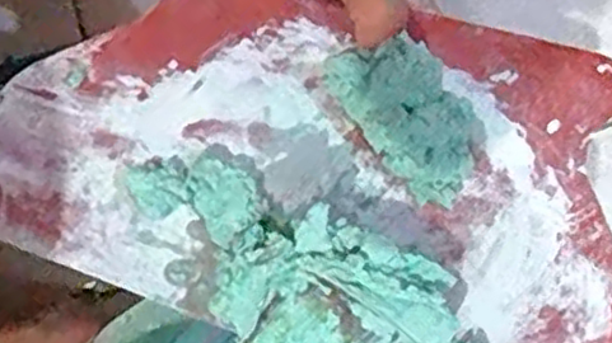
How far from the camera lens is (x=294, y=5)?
12.50 inches

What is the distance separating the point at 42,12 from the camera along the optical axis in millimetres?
525

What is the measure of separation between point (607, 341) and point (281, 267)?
10.7 centimetres

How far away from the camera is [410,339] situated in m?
0.242

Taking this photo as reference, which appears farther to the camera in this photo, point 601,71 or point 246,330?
point 601,71

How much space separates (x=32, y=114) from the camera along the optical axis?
268 mm

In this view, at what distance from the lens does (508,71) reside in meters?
0.304

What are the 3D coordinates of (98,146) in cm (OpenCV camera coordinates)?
(-6.4, -0.7, 26.8)

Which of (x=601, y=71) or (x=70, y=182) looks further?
(x=601, y=71)

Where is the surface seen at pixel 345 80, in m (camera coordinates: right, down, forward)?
(0.014, -0.031, 0.287)

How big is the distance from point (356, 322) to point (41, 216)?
0.098 metres

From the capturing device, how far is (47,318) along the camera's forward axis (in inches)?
18.04

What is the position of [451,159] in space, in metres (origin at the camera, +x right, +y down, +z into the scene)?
(0.049, -0.004, 0.280)

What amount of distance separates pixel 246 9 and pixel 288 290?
4.64 inches

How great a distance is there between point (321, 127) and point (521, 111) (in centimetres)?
7.3

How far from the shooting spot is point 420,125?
275 millimetres

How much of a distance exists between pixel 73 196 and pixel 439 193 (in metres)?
0.117

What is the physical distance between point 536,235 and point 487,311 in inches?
1.29

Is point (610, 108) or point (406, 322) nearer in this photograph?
point (406, 322)

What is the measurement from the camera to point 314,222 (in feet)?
0.791

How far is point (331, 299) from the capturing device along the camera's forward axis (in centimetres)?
24.2
